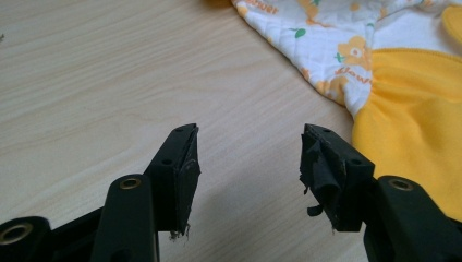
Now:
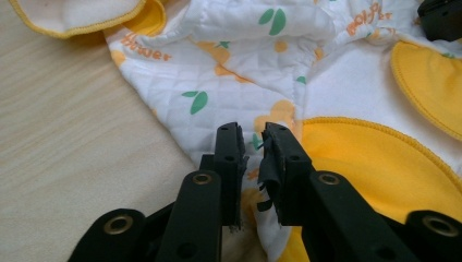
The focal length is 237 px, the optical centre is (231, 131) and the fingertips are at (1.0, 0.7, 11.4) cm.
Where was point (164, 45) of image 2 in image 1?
[276, 1]
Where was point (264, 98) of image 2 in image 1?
[343, 35]
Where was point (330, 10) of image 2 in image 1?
out of view
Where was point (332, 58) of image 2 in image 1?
[393, 18]
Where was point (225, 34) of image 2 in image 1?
out of view
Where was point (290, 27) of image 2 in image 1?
out of view
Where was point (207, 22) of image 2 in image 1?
out of view
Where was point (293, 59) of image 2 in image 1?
[364, 14]
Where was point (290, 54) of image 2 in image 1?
[361, 11]
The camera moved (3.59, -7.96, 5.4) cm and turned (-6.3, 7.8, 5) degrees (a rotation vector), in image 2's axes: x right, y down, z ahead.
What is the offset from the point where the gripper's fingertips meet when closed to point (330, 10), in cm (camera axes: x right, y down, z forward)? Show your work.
Same point in image 1: out of view, so can't triangulate
Depth ≈ 13.6 cm
Right of the camera = (x − centre x) × depth / focal length = (330 − 231) × 13.6 / 237 = 5.7 cm
Down from the camera = (y − centre y) × depth / focal length = (10 − 131) × 13.6 / 237 = -6.9 cm
From the fingertips = (right, down, depth) − fingertips = (5.7, -6.9, 13.6) − (1.0, 0.7, 11.4) = (4.7, -7.6, 2.2) cm
If I closed now, would that point be between the fingertips? no
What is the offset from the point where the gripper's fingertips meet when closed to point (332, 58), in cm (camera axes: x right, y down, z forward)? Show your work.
Same point in image 1: (393, 18)
Lens distortion: small
Without the rotation = (393, 18) rotated by (6.3, -7.8, -5) degrees = (347, -18)
Disparity in y = -18 − 58 = -76 px
Pixels from centre = -18 − 131 = -149 px
Depth = (focal length × move down − pixels from centre × move ahead) / disparity = (237 × (-7.96) − (-149) × 5.4) / (-76) = (-1886.52 − (-804.6)) / (-76) = -1081.92 / (-76) = 14.2 cm
Right of the camera = (x − centre x) × depth / focal length = (332 − 231) × 14.2 / 237 = 6.1 cm
Down from the camera = (y − centre y) × depth / focal length = (58 − 131) × 14.2 / 237 = -4.4 cm
From the fingertips = (right, down, depth) − fingertips = (6.1, -4.4, 14.2) − (1.0, 0.7, 11.4) = (5.1, -5.1, 2.8) cm
If I closed now, would that point be between the fingertips? no
